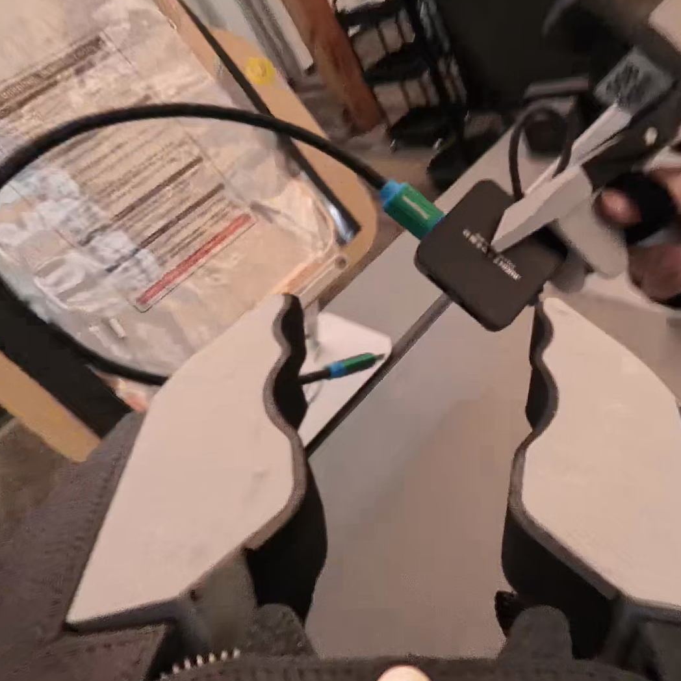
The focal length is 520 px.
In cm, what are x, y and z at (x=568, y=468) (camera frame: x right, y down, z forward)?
(3.5, 2.0, 7.5)

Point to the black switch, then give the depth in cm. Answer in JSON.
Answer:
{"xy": [478, 259], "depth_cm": 25.3}

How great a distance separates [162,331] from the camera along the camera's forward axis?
45.5 centimetres

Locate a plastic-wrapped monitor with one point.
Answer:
[19, 130]

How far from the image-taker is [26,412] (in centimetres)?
42.8

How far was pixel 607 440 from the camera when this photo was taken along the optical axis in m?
0.08

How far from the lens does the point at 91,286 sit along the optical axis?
438 millimetres

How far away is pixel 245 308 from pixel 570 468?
419mm

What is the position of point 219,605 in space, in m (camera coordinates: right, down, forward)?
(-0.014, 0.032, 0.067)

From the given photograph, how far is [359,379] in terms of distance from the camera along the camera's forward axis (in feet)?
1.89

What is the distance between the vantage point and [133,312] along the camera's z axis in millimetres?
449

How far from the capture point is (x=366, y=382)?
0.57m

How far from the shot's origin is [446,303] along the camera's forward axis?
0.60 metres
